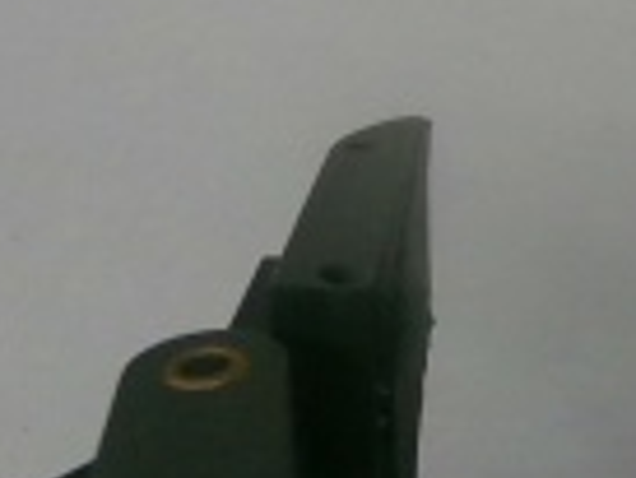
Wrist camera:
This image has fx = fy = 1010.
(1) distance from camera to pixel (596, 322)? Reply in plain English.
Solution: Depth: 14.3 cm.
(2) distance from camera to pixel (104, 99)? Reply in plain English.
Solution: Depth: 21.2 cm.
(3) distance from camera to pixel (160, 392)? Reply in plain English.
Solution: Depth: 7.0 cm.
(4) distance from camera to pixel (16, 99)? Reply in plain English.
Solution: Depth: 22.3 cm.
